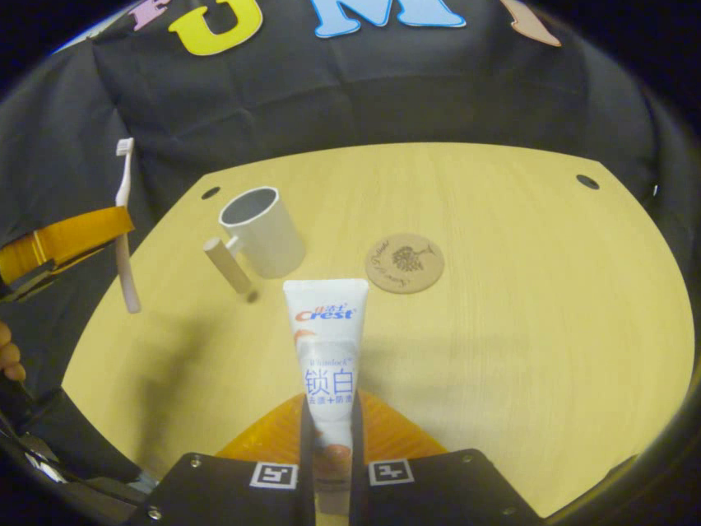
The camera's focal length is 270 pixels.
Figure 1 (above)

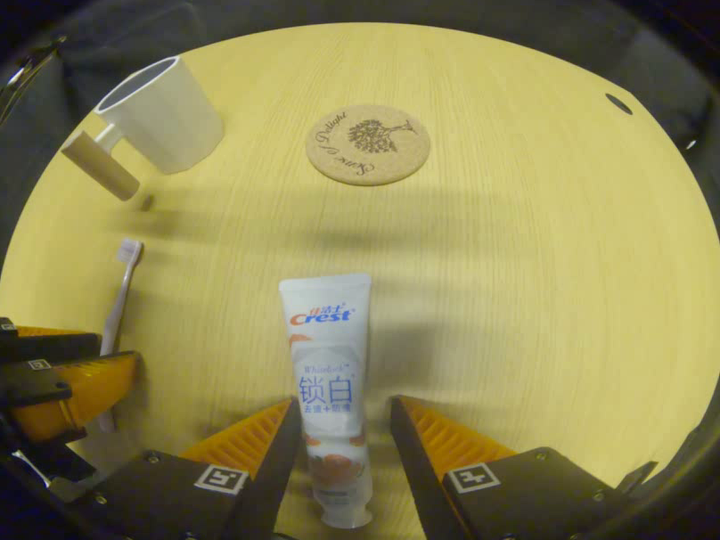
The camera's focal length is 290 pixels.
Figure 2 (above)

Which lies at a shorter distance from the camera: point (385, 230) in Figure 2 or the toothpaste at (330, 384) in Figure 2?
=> toothpaste at (330, 384) in Figure 2
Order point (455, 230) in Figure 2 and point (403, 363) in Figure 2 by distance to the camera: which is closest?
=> point (403, 363) in Figure 2
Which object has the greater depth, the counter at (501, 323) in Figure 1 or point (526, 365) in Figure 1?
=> counter at (501, 323) in Figure 1
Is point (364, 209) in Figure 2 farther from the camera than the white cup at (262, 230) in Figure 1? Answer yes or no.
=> no
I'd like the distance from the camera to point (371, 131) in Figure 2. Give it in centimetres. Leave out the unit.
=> 20.4
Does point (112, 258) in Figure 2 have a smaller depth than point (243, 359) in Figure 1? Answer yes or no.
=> yes
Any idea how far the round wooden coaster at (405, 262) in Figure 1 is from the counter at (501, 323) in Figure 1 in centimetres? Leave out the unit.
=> 13.1
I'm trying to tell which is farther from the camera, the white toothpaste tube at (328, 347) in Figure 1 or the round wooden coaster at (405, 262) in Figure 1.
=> round wooden coaster
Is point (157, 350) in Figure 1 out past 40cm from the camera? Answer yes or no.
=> no
